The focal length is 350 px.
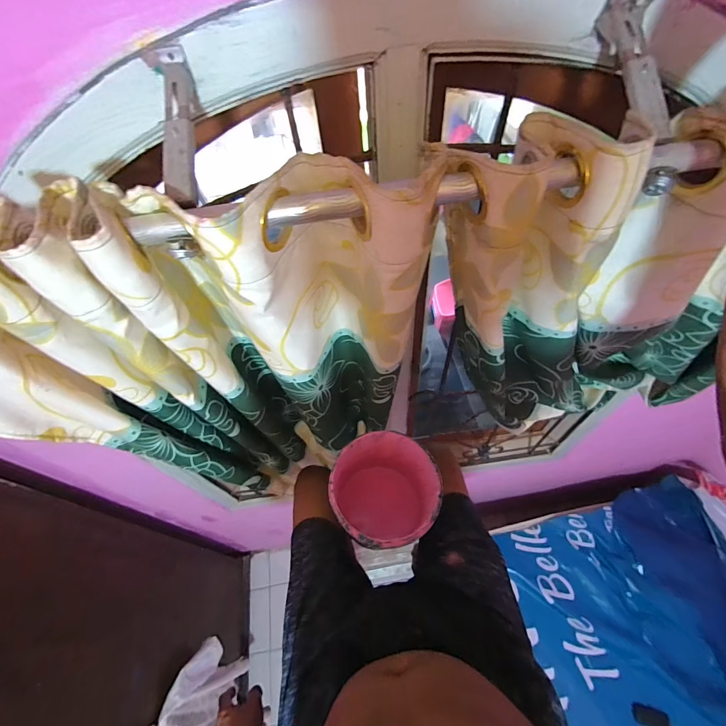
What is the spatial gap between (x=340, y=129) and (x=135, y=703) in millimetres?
1658

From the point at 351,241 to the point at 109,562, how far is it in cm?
127.0

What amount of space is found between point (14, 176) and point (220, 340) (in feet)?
0.854

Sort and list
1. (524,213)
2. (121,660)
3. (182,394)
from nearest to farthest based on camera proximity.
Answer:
(524,213), (182,394), (121,660)

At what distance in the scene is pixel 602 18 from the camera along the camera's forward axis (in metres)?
0.318

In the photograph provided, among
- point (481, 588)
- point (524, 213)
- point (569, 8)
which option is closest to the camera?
point (524, 213)

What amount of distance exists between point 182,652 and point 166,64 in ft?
5.721

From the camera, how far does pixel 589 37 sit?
33.5cm

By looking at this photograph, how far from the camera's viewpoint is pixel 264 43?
1.014 ft

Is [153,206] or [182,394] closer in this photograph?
[153,206]

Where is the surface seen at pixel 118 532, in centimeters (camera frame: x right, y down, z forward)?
(-77.7, 53.8, 112.8)

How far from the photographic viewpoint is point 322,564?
1.755 feet

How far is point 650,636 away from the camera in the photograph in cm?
135.6

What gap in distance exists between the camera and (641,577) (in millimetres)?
1441

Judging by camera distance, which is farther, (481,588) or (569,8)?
(481,588)

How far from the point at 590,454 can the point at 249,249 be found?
1.649m

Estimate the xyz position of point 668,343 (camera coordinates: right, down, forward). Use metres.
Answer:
(0.507, -0.033, 0.588)

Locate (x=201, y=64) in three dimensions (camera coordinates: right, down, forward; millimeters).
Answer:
(-143, -264, 314)

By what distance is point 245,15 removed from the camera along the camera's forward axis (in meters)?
0.294

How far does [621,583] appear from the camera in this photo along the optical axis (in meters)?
1.441

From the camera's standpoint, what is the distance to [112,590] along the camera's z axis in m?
1.073

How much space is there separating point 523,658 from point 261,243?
0.576m
